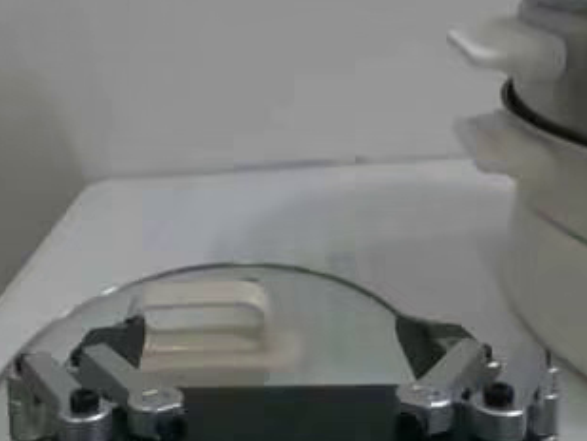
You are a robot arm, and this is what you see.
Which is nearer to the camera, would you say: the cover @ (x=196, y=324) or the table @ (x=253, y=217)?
the cover
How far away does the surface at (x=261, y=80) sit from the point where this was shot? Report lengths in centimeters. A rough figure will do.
69 centimeters
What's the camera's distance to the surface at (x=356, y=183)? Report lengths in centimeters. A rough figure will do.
68 centimeters
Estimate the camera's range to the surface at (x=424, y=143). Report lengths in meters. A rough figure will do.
0.73 meters
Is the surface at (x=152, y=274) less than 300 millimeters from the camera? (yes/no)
no
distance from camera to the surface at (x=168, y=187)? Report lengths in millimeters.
708 millimeters
